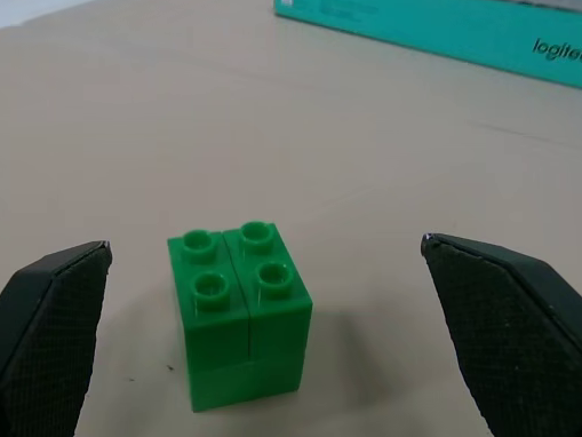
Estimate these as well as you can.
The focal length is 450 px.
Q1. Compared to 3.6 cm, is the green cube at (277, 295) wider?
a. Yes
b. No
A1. b

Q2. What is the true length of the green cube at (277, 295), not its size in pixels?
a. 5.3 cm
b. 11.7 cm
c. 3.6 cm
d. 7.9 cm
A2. c

